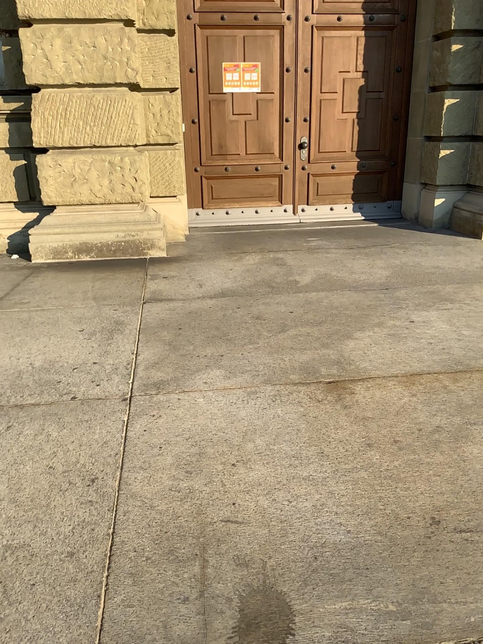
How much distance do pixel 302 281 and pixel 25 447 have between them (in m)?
2.55

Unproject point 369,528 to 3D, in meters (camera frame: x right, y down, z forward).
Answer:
(0.39, 0.65, 1.63)

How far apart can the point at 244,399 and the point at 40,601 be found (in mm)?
1201

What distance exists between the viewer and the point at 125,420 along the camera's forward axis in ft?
7.43

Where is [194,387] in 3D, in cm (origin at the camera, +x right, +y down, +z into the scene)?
(-22, 34, 253)

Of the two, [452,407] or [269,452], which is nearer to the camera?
[269,452]

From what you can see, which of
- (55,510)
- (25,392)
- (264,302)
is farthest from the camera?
(264,302)

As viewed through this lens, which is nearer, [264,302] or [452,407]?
[452,407]

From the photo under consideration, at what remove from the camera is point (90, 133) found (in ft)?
15.6

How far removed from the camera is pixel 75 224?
484cm

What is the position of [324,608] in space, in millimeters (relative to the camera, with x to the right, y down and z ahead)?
(215, 751, 1366)

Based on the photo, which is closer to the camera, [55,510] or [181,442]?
[55,510]

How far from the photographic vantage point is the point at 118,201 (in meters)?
4.99

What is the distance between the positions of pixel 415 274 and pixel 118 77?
303 centimetres

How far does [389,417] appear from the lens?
224 centimetres

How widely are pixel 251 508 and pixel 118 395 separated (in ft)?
3.25

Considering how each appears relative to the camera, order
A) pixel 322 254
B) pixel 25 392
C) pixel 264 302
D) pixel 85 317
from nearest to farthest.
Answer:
pixel 25 392 → pixel 85 317 → pixel 264 302 → pixel 322 254

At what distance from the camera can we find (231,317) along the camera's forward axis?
3414 millimetres

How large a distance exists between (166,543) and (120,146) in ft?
13.2

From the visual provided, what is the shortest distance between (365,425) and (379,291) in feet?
6.08

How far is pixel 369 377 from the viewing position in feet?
8.55

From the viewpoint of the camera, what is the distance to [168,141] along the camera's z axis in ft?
16.0

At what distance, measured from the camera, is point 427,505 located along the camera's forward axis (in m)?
1.72
